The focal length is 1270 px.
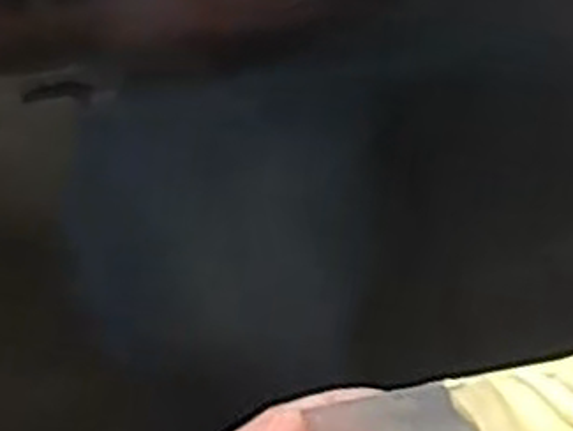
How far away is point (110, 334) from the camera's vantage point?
0.826 m

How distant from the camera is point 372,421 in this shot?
0.375 m

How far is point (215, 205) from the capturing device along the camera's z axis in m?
0.783

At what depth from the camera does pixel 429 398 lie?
368mm

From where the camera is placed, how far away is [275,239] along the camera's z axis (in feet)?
2.498

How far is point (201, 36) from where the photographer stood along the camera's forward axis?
1.393 feet

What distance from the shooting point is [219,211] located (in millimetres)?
780

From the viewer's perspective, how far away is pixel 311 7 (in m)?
0.411
